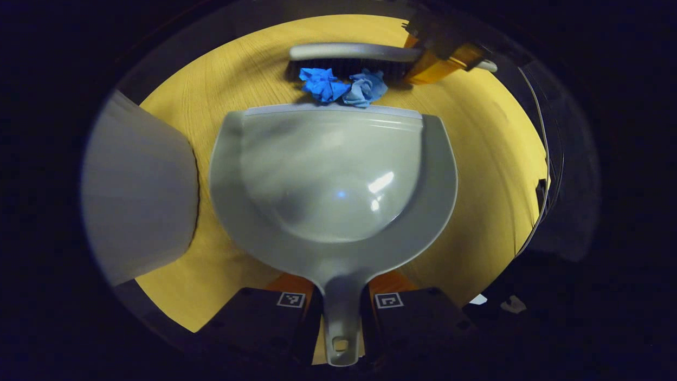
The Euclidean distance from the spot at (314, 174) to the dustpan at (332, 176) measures 0.6 inches.
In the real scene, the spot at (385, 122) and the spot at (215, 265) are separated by 9.0 inches, point to point.
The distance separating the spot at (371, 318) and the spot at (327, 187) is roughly 4.3 inches.
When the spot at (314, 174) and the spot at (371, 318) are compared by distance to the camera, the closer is the spot at (371, 318).
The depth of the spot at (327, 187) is 5.4 inches.
